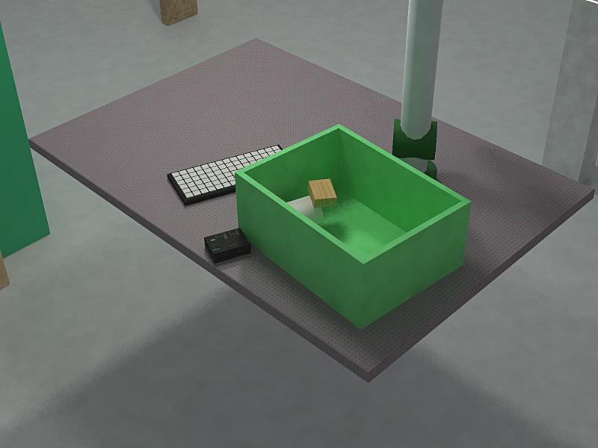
1. Find which of the block near (321,193) and pixel (238,0) lies farther from the camera.
pixel (238,0)
2. Find which of pixel (54,137) and the box near (227,245) lies farther from the camera.
pixel (54,137)
3. Find which of pixel (577,408) and pixel (37,265) lies farther from the camera.
pixel (37,265)
